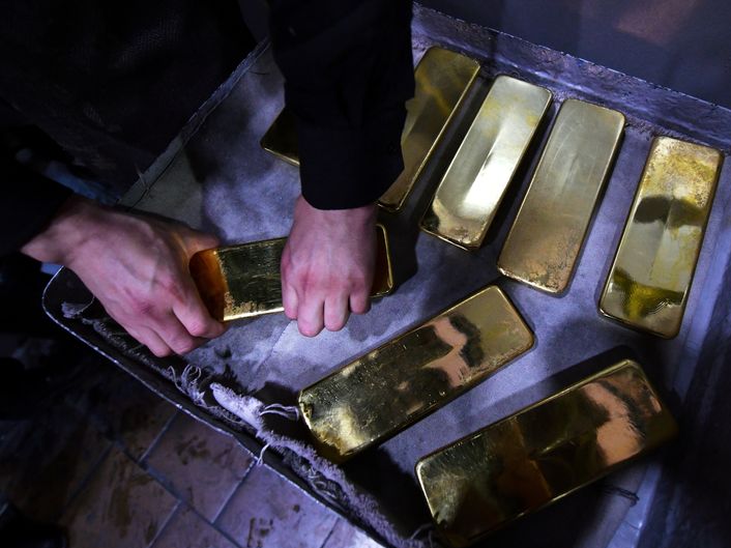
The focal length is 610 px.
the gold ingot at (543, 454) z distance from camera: 58 centimeters
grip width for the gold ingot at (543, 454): 9 centimeters
